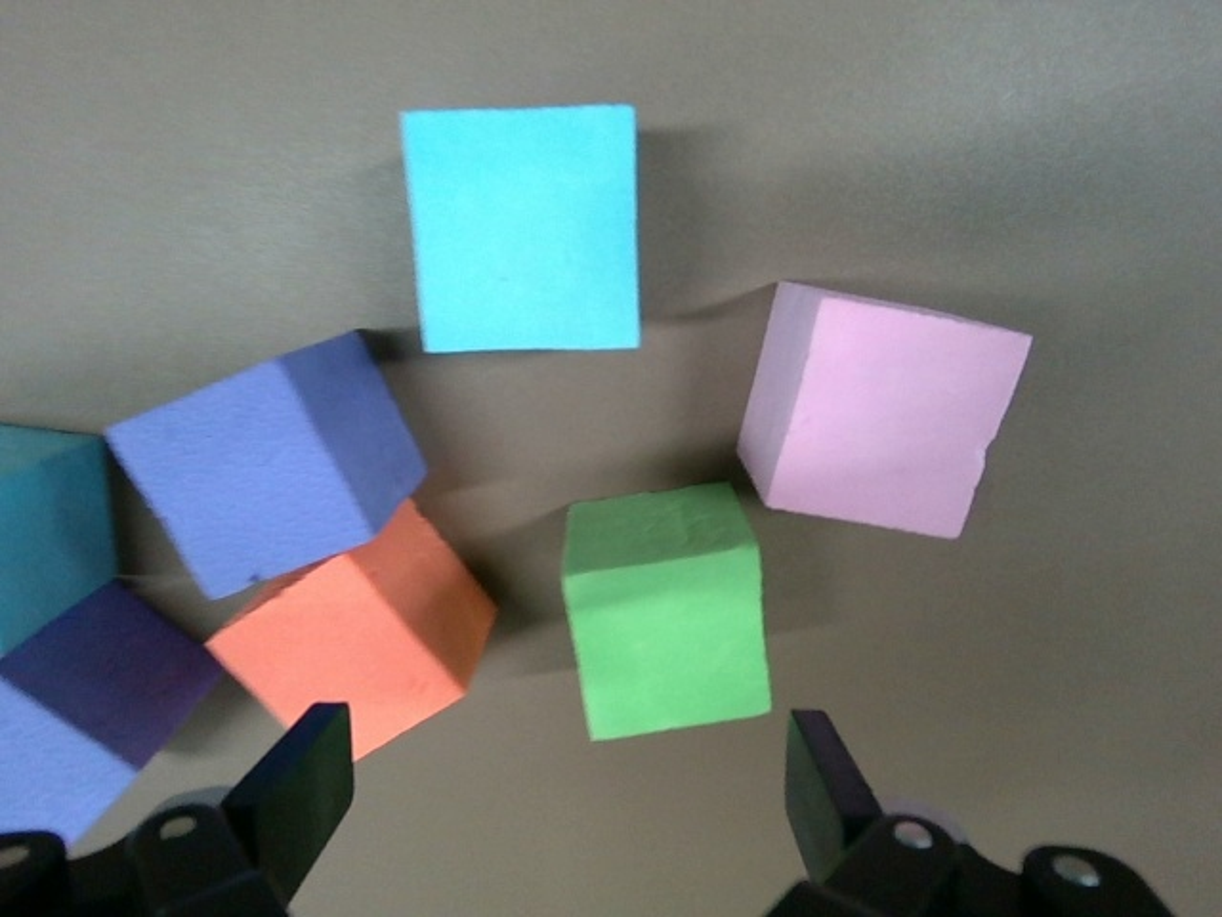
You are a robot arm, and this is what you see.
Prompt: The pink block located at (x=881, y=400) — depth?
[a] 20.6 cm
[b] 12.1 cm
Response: [a]

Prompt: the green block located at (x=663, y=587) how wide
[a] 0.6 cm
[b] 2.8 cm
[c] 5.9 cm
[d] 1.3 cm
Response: [c]

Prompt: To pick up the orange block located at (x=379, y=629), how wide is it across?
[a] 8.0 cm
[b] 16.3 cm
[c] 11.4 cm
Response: [a]

